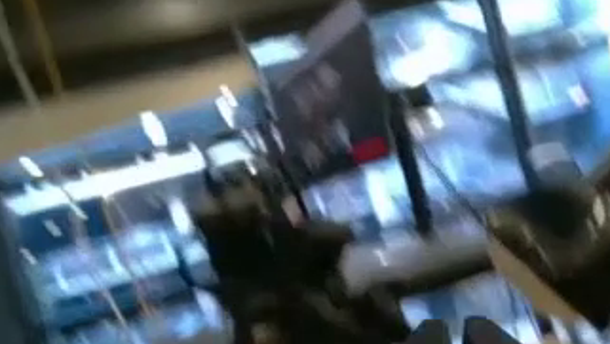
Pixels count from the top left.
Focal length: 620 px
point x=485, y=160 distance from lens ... 10.5 feet
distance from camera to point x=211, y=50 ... 9.9 feet
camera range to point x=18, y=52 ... 9.8 feet
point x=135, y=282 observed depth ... 9.8 feet
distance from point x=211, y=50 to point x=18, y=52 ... 2.8 feet
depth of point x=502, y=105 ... 10.5 feet
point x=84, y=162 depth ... 9.9 feet
